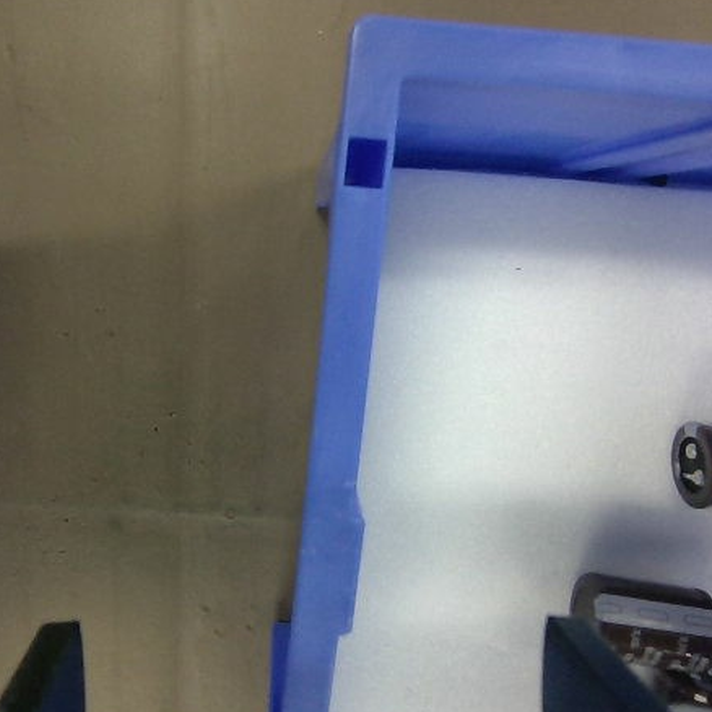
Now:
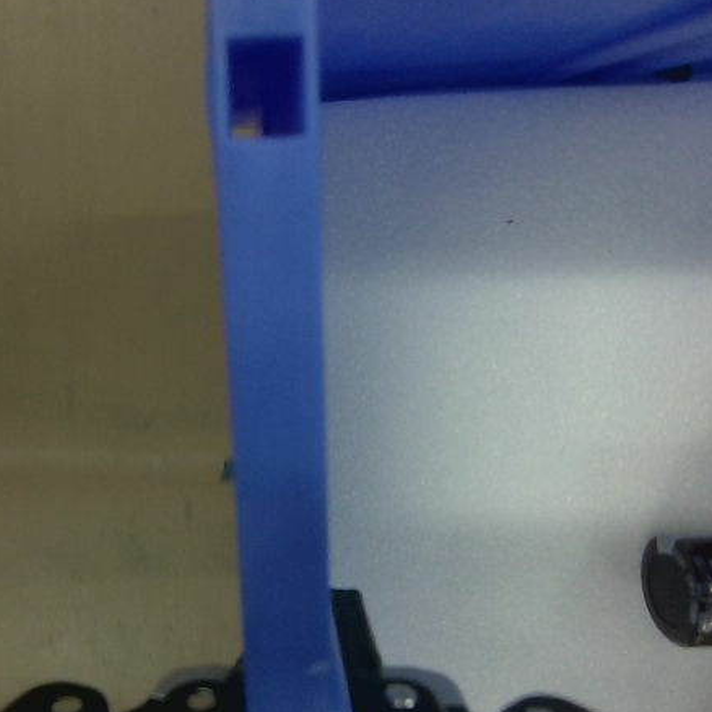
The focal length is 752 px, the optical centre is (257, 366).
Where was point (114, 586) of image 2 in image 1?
out of view
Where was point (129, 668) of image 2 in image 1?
out of view
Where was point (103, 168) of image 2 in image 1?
out of view
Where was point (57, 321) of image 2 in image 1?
out of view
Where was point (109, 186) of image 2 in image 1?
out of view
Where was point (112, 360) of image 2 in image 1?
out of view
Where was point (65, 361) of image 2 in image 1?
out of view
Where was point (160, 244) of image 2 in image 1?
out of view
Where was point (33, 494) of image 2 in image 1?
out of view
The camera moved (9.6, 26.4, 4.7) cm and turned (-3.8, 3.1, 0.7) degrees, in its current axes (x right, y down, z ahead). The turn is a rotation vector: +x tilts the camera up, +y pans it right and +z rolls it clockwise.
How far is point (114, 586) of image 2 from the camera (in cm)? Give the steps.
In image 1: out of view, so can't triangulate
Estimated depth ≈ 34.8 cm
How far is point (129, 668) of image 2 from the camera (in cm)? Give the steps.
In image 1: out of view, so can't triangulate
Estimated depth ≈ 35.9 cm
